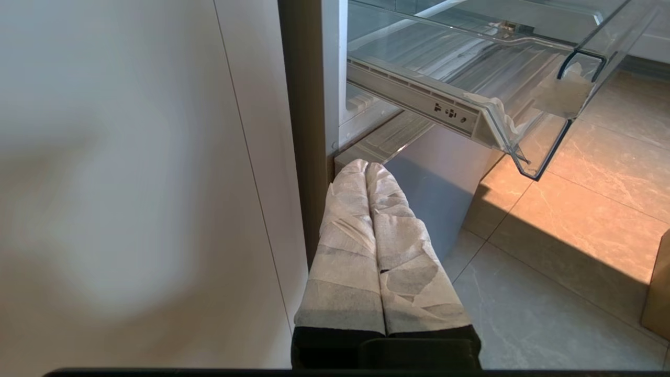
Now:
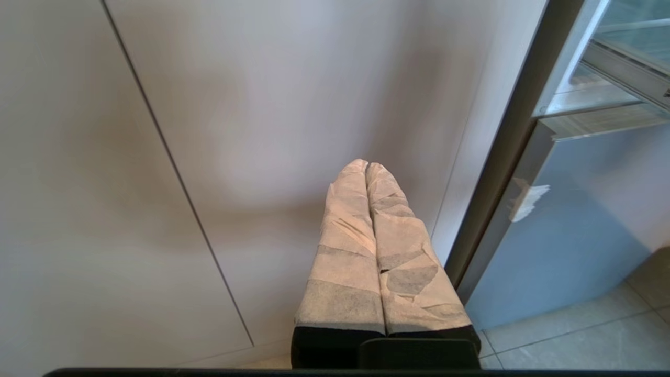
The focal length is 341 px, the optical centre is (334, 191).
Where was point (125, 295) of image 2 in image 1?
out of view
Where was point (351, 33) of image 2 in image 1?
[165, 111]
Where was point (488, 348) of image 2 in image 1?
hidden
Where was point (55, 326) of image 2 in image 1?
out of view
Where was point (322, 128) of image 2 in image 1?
[167, 235]
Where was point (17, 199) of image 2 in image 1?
out of view
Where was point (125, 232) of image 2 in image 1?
out of view
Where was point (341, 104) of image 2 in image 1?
[185, 201]
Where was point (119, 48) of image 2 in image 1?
out of view
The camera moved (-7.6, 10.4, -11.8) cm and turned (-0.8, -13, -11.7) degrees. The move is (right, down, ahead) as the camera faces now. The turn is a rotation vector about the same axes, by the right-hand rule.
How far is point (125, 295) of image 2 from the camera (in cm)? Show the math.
Same point in image 1: out of view, so can't triangulate
Estimated depth ≈ 62.8 cm
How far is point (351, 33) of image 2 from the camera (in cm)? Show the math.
Same point in image 1: (165, 111)
Lens distortion: small
With the camera's turn undone = (165, 111) rotated by (0.8, 13, 11.7) degrees = (270, 89)
Disparity in x = 270 - 351 = -81 px
Pixels from centre = 270 - 334 = -64 px
Depth = (focal length · move right - pixels from centre · move ahead) / disparity = (341 · (-7.6) - (-64) · (-11.8)) / (-81) = (-2591.6 - 755.2) / (-81) = -3346.8 / (-81) = 41.3 cm
